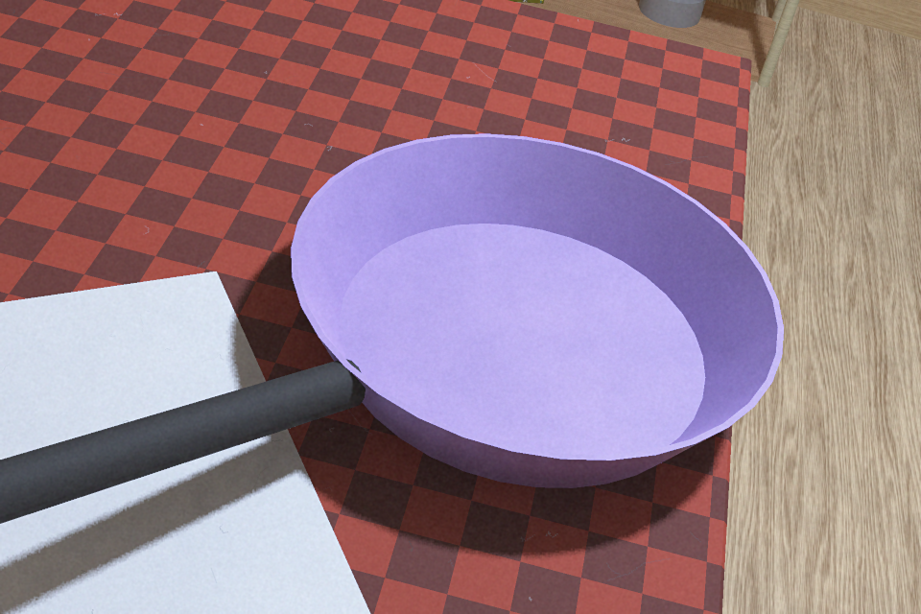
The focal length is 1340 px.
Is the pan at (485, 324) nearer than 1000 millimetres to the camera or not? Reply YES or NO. YES.
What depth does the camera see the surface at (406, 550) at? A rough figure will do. Around 562 millimetres.
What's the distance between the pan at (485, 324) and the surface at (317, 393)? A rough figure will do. Around 139 millimetres.
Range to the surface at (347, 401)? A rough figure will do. Around 572 millimetres.
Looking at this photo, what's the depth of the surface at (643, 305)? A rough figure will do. Around 706 millimetres.
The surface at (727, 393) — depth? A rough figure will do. Around 637 millimetres.
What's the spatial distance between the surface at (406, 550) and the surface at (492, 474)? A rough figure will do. Around 55 millimetres.
